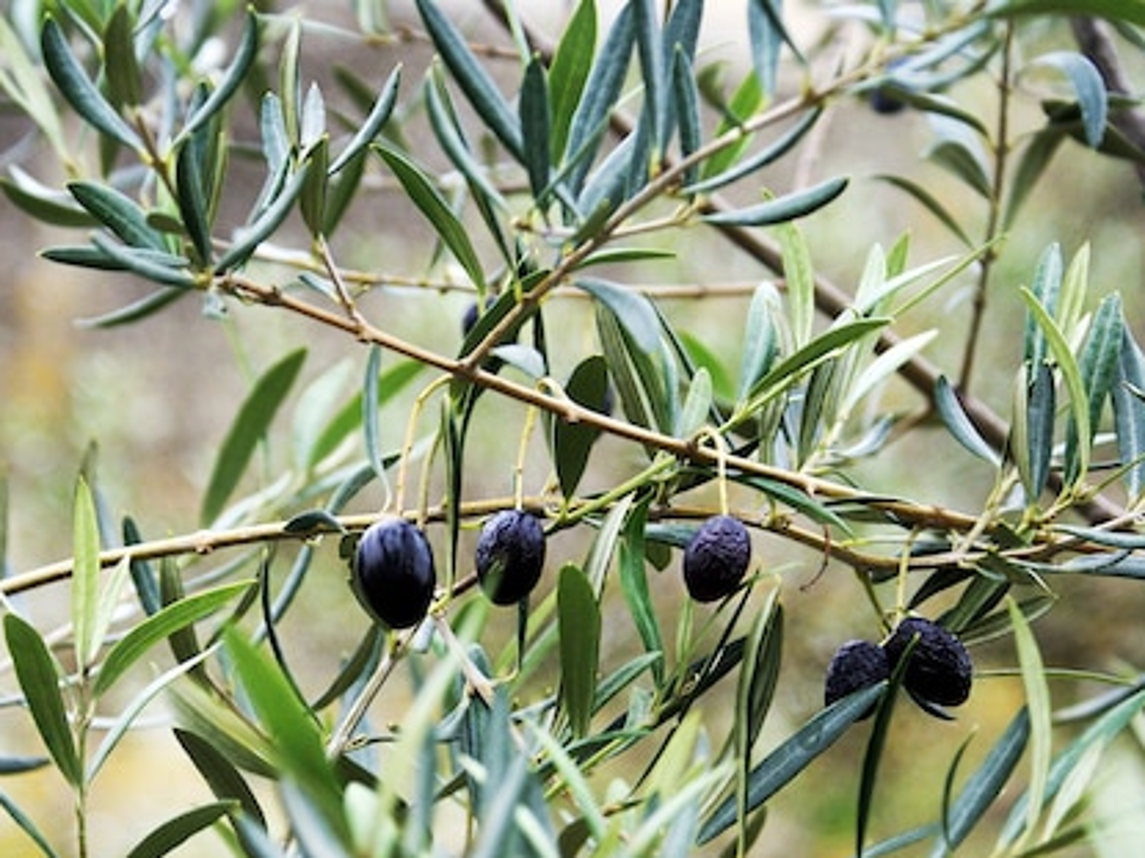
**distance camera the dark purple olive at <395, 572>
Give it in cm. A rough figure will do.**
Roughly 43 cm from the viewpoint.

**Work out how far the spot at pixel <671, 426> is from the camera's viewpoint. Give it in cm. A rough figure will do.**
I'd estimate 45 cm.

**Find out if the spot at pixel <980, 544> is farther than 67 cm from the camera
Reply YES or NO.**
NO

